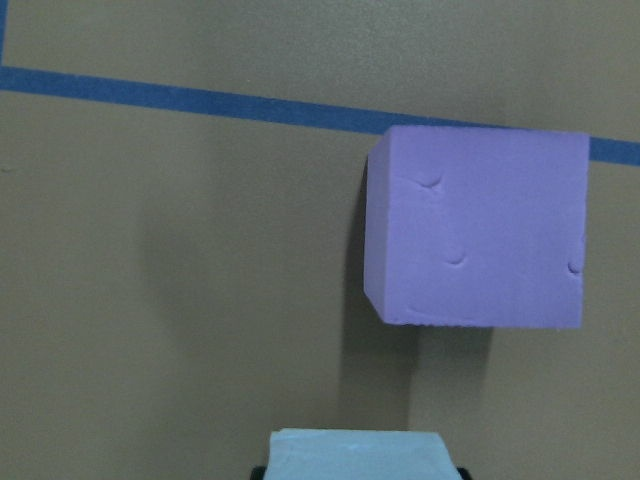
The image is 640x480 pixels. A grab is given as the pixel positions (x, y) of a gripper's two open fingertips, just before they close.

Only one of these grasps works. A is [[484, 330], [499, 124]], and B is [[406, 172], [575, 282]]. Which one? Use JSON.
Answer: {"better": "A", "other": "finger_hits_object"}

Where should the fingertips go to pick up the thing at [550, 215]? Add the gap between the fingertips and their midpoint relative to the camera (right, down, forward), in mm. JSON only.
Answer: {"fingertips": [[402, 332], [501, 119]], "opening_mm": 86, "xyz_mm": [48, -4, 169]}

